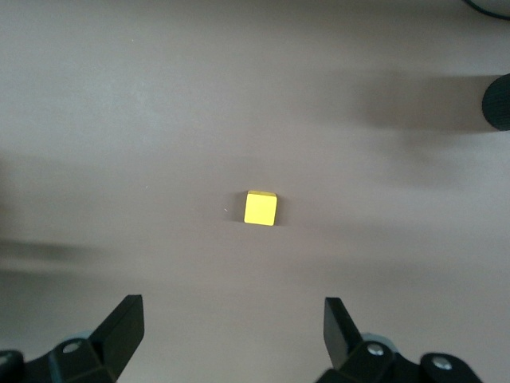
in-plane offset from the tool axis to the yellow block: Right: 21 mm, then up: 3 mm
TCP approach distance the yellow block: 348 mm
